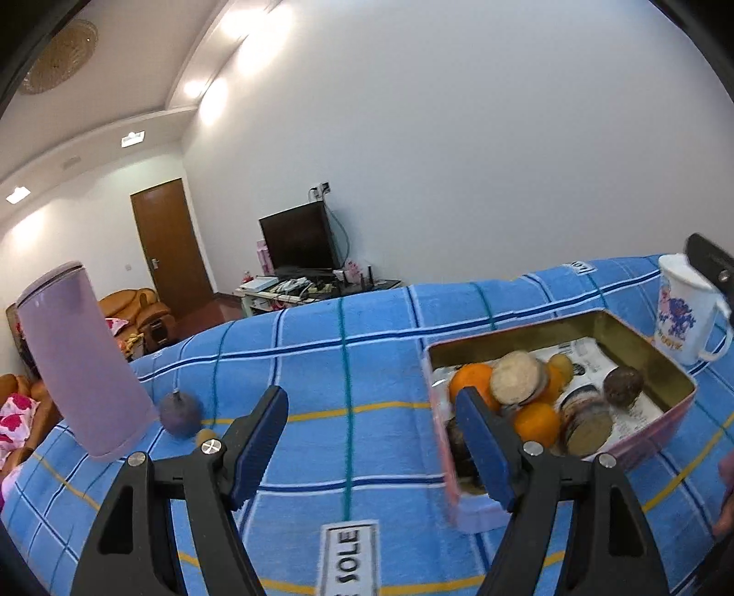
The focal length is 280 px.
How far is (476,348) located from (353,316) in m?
0.134

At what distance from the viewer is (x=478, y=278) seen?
1284 millimetres

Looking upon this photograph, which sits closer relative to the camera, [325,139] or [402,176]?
[402,176]

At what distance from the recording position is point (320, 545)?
129 millimetres

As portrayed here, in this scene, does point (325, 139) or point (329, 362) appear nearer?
point (329, 362)

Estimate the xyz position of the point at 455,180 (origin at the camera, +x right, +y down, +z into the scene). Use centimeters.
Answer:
(39.2, -61.9, 113.7)

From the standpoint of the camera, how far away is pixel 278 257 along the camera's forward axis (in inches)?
82.95

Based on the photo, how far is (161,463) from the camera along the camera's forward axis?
6.2 cm

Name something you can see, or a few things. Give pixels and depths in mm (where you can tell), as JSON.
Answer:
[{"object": "tall lilac tumbler", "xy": [82, 358]}, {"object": "small tan fruit", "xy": [205, 435]}, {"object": "pink tin tray", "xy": [661, 428]}, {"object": "dark purple fruit", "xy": [179, 412], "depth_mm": 229}]

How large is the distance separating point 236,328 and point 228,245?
327.6 centimetres

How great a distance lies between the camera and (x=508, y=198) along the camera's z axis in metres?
1.018

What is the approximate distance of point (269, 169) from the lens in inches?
76.99

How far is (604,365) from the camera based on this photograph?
20.5cm

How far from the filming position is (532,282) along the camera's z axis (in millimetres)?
287

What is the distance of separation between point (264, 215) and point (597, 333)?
252.3 cm

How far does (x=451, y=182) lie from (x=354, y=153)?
61.4 cm

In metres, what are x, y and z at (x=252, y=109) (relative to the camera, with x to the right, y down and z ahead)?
(-0.995, -1.759, 1.764)

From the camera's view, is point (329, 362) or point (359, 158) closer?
point (329, 362)
